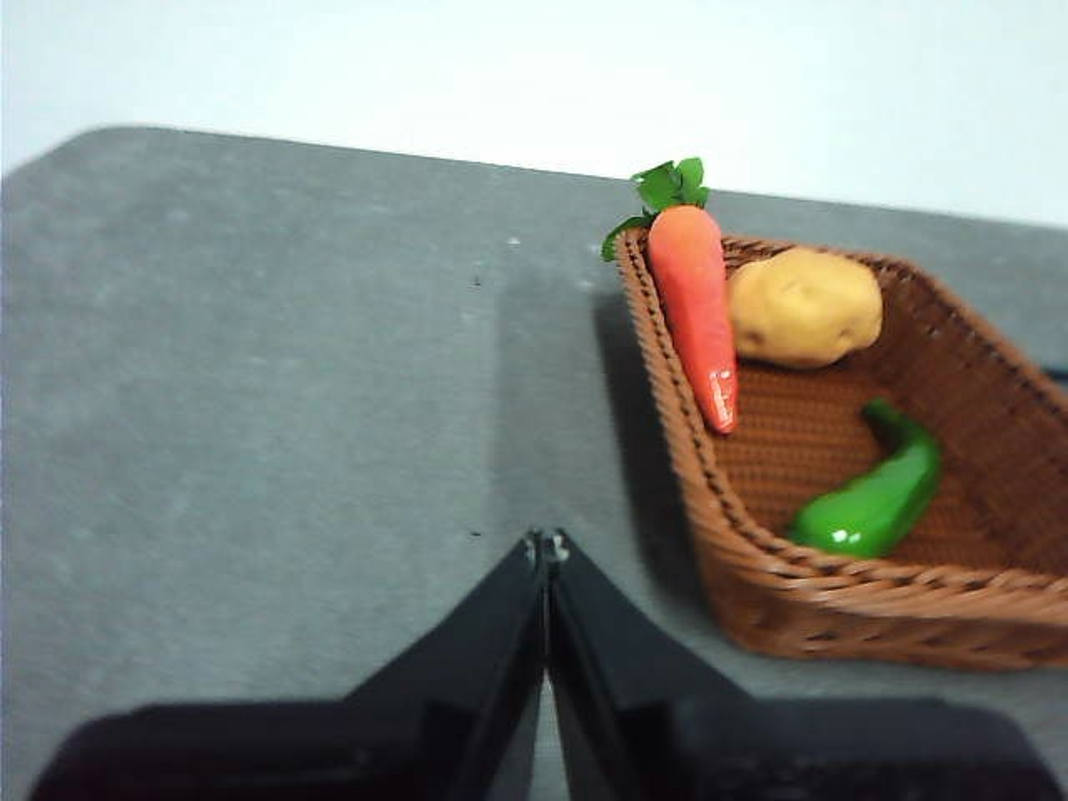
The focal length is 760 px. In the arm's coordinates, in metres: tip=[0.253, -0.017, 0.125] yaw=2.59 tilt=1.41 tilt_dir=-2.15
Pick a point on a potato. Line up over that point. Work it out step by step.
Potato: at (805, 307)
Where the gripper would land: below the picture
Offset right in the picture ≈ 0.147 m
Offset up in the picture ≈ 0.273 m
Picture right, in the arm's axes = (cos(yaw), sin(yaw)) = (cos(2.59), sin(2.59)) = (-0.852, 0.524)
Picture up, in the arm's axes = (-sin(yaw), cos(yaw)) = (-0.524, -0.852)
Move = offset right × picture right + offset up × picture up = 0.147 × (-0.852, 0.524) + 0.273 × (-0.524, -0.852) = (-0.268, -0.156) m
New position = tip + move = (0.253, -0.017) + (-0.268, -0.156) = (-0.015, -0.173) m
Distance to move = √((-0.268)² + (-0.156)²) = 0.310 m
Lined up before moving (within 0.02 m)? 0.310 ≥ 0.02, so no
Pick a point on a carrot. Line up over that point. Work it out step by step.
Carrot: at (696, 311)
Where the gripper would land: below the picture
Offset right in the picture ≈ 0.086 m
Offset up in the picture ≈ 0.259 m
Picture right, in the arm's axes = (cos(yaw), sin(yaw)) = (cos(2.59), sin(2.59)) = (-0.852, 0.524)
Picture up, in the arm's axes = (-sin(yaw), cos(yaw)) = (-0.524, -0.852)
Move = offset right × picture right + offset up × picture up = 0.086 × (-0.852, 0.524) + 0.259 × (-0.524, -0.852) = (-0.209, -0.176) m
New position = tip + move = (0.253, -0.017) + (-0.209, -0.176) = (0.044, -0.193) m
Distance to move = √((-0.209)² + (-0.176)²) = 0.273 m
Lined up before moving (within 0.02 m)? 0.273 ≥ 0.02, so no
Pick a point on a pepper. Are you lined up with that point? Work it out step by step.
Pepper: at (876, 494)
Where the gripper would land: below the picture
Offset right in the picture ≈ 0.142 m
Offset up in the picture ≈ 0.138 m
Picture right, in the arm's axes = (cos(yaw), sin(yaw)) = (cos(2.59), sin(2.59)) = (-0.852, 0.524)
Picture up, in the arm's axes = (-sin(yaw), cos(yaw)) = (-0.524, -0.852)
Move = offset right × picture right + offset up × picture up = 0.142 × (-0.852, 0.524) + 0.138 × (-0.524, -0.852) = (-0.193, -0.043) m
New position = tip + move = (0.253, -0.017) + (-0.193, -0.043) = (0.060, -0.060) m
Distance to move = √((-0.193)² + (-0.043)²) = 0.198 m
Lined up (within 0.02 m)? 0.198 ≥ 0.02, so no
